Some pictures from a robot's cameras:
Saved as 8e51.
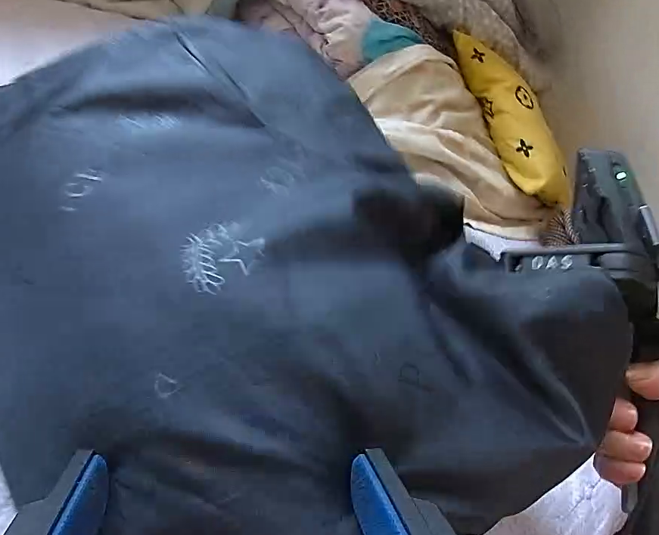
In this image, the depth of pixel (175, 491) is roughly 0.10 metres.
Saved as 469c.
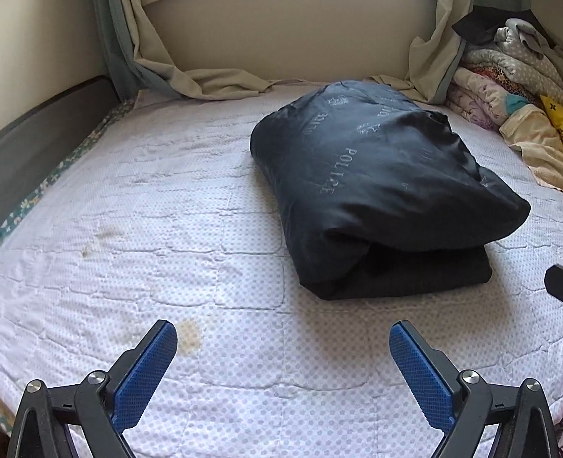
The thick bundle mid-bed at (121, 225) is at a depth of 0.33 metres.
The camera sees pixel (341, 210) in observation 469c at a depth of 0.19 metres.
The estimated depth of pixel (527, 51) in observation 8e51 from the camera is 0.87 metres.
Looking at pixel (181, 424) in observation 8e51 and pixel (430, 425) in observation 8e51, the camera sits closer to pixel (181, 424) in observation 8e51.
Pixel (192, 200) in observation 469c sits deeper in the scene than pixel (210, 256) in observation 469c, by 0.08 metres.
